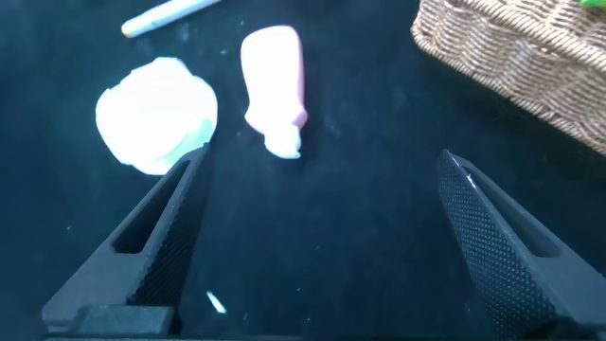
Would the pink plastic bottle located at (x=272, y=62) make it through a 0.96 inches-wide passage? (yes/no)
No.
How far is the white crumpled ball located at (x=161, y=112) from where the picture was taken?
10.5 inches.
